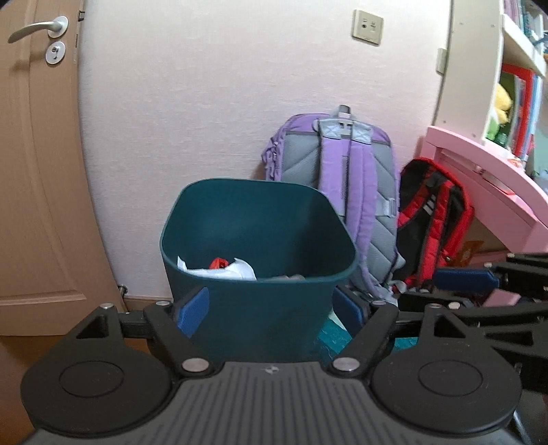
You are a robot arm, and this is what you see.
Find the distance between the purple backpack seen at (x=346, y=163) and the camera.
535 mm
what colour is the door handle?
the door handle is silver.
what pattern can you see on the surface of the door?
it has a wood grain pattern.
Measure how far the pale wall seen at (x=204, y=102) and the purple backpack seen at (x=346, y=163) are from each other.
351 mm
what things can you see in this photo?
a bin, two backpacks, a door, a wall switch, shelves and a black gripper
Camera-to-pink desk seen at (x=478, y=163) range?
428 mm
How far back from the lens is the red backpack seen at (x=434, y=219)?
534 mm
